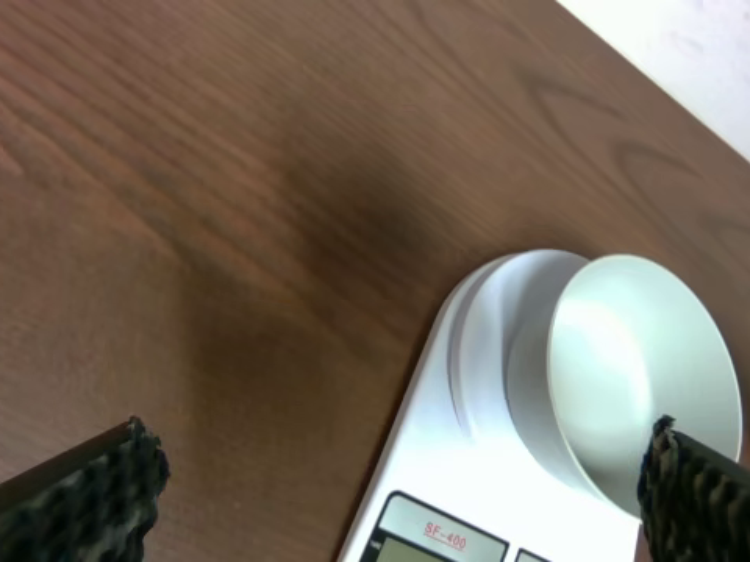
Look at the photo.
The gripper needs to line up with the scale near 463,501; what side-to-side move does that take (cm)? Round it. Should be 3 centimeters to the right.
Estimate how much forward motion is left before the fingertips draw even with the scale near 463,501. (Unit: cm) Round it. About 10 centimeters, forward only.
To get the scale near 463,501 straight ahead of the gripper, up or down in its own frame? It's down in the gripper's frame.
